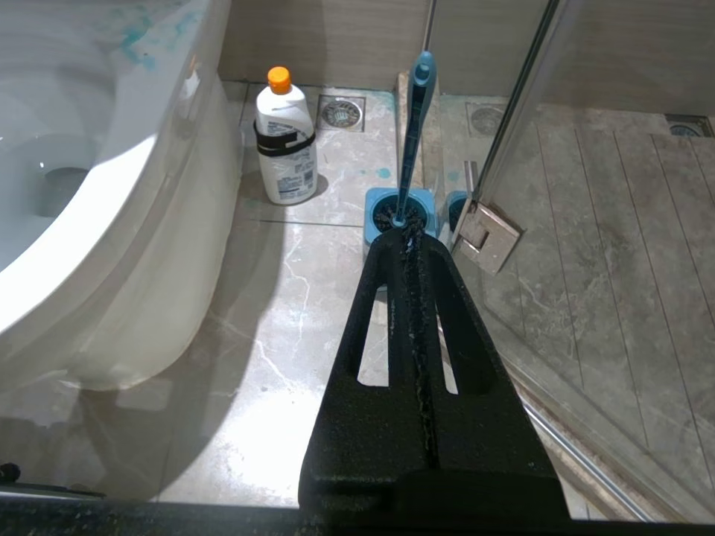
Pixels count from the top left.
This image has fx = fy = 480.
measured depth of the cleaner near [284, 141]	713 millimetres
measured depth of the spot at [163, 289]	635 millimetres
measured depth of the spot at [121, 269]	430 millimetres
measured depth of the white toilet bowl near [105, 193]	388 millimetres
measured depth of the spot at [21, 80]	551 millimetres
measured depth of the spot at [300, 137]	721 millimetres
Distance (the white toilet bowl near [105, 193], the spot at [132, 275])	108 millimetres
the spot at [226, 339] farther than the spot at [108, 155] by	330 millimetres
